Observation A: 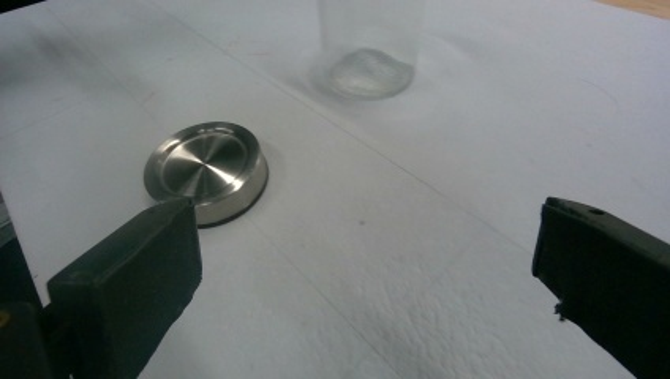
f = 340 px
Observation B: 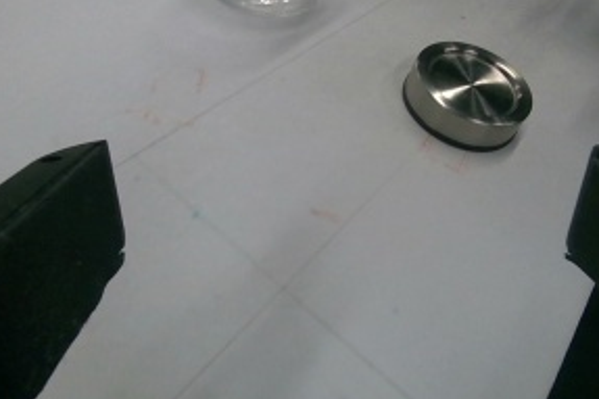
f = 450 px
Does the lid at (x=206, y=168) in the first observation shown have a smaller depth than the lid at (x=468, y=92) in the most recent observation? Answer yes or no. yes
